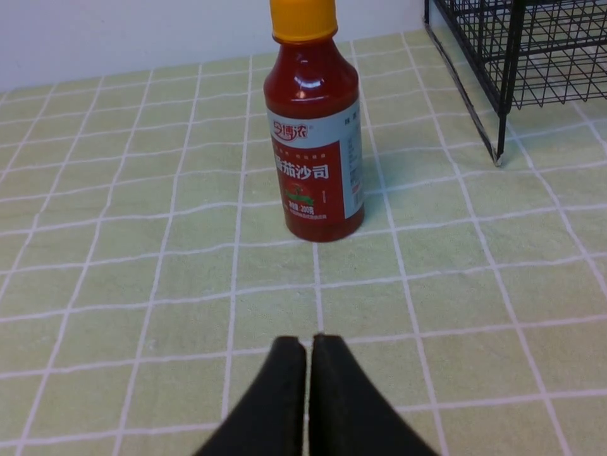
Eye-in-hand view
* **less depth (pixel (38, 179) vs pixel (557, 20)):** pixel (38, 179)
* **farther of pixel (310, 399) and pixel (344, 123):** pixel (344, 123)
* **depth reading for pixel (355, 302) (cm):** 31
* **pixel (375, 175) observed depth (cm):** 39
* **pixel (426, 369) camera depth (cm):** 27
